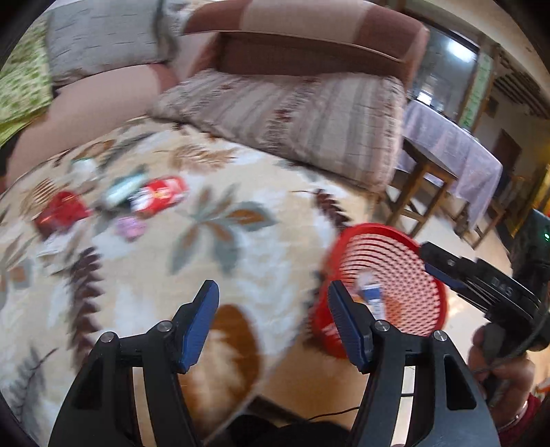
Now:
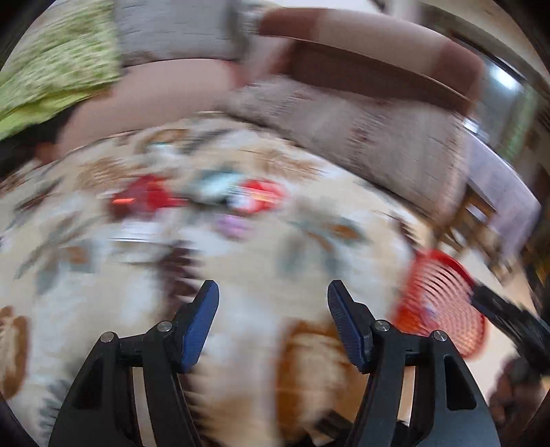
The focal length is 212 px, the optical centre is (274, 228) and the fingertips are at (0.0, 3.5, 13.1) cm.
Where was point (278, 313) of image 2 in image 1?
[161, 309]
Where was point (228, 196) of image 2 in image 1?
[132, 199]
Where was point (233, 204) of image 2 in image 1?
[136, 206]
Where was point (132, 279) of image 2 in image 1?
[54, 288]
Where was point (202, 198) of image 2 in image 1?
[109, 205]
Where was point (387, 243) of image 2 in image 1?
[303, 222]
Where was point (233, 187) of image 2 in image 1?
[138, 190]
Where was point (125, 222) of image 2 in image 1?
[49, 238]
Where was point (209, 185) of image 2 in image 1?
[117, 191]
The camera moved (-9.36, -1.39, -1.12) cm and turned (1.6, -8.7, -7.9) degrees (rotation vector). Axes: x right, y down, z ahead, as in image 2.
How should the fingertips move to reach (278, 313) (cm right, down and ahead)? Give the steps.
Match in image 1: (161, 309)
Lens distortion: too large to triangulate
Depth by eye ~ 19.5 cm
Right of the camera ~ 0.4 cm
Down from the camera ~ 8.3 cm
Offset = (right, down, depth) - fingertips = (0.4, 8.3, 19.5) - (0.0, 3.5, 13.1) = (0.4, 4.8, 6.4) cm
Between the fingers? no
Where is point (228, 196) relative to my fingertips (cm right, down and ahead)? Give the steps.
Match in image 1: (132, 199)
Lens distortion: too large to triangulate
Depth by eye ~ 28.8 cm
Right of the camera ~ -6.3 cm
Down from the camera ~ -4.5 cm
Offset = (right, down, depth) - fingertips = (-6.3, -4.5, 28.8) - (0.0, 3.5, 13.1) = (-6.3, -8.0, 15.7) cm
Between the fingers? no
